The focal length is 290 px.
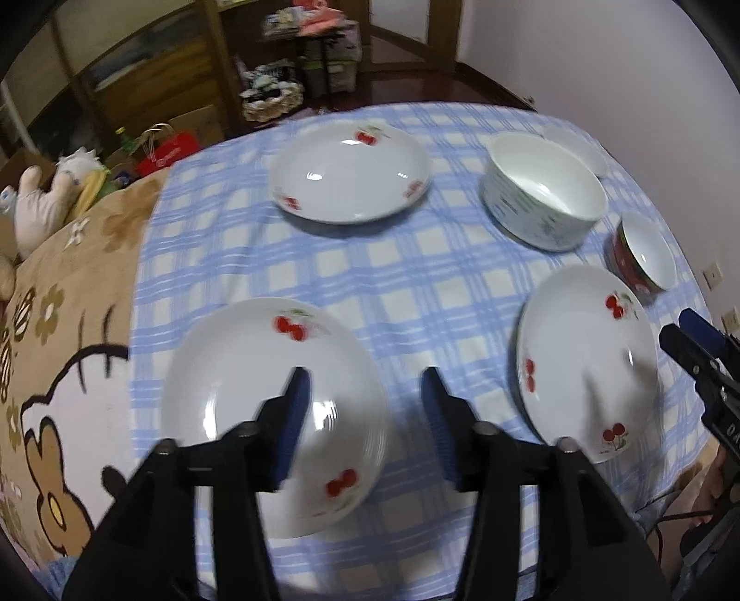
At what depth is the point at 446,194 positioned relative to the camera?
0.297 metres

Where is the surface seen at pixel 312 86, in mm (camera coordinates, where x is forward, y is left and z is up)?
(1165, 285, 1127)

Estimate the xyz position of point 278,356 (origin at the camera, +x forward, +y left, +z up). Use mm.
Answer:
(225, 73, -45)

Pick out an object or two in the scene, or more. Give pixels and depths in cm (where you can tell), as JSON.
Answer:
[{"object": "brown cartoon blanket", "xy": [60, 352]}, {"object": "large white bowl", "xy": [546, 190], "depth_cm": 30.0}, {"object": "red-sided bowl", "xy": [641, 254]}]

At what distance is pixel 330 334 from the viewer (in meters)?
0.219

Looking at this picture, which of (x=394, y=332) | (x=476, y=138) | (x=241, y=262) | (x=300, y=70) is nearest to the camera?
(x=394, y=332)

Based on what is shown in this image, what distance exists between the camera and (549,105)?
102.3cm

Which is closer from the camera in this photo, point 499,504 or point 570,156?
point 499,504

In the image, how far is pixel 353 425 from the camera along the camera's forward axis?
0.200 m

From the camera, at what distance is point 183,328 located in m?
0.233

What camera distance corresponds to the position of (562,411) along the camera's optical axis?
7.56 inches

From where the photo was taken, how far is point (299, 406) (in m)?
0.098

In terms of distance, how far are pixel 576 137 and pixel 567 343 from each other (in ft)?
1.092

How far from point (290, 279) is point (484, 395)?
0.198m

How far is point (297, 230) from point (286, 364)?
0.457 feet

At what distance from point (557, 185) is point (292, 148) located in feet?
1.136

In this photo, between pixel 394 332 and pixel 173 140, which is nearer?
pixel 394 332

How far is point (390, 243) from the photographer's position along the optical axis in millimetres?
271
